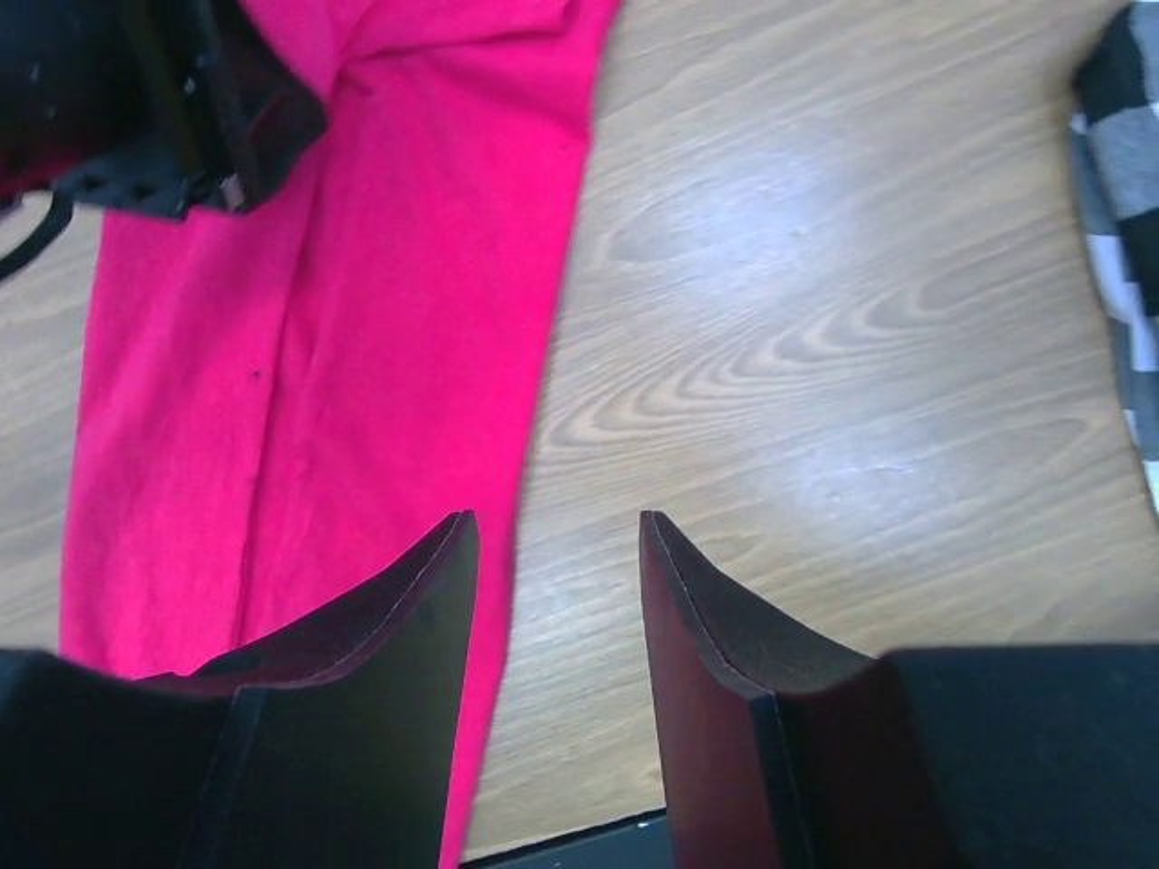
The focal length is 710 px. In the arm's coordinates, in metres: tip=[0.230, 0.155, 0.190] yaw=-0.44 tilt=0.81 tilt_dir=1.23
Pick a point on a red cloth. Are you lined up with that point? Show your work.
Red cloth: pixel (312, 370)
Spot straight below the gripper: (611, 454)
Gap right in the image ≈ -0.137 m
Gap up in the image ≈ 0.040 m
Image right, in the arm's axes = (cos(yaw), sin(yaw)) = (cos(-0.44), sin(-0.44)) = (0.905, -0.426)
Image up, in the arm's axes = (-sin(yaw), cos(yaw)) = (0.426, 0.905)
Move = gap right × image right + gap up × image up = -0.137 × (0.905, -0.426) + 0.040 × (0.426, 0.905) = (-0.107, 0.095) m
Target = tip + move = (0.230, 0.155) + (-0.107, 0.095) = (0.123, 0.250) m
Length of the move = √((-0.107)² + 0.095²) = 0.143 m
Lined up (within 0.02 m)? 0.143 ≥ 0.02, so no
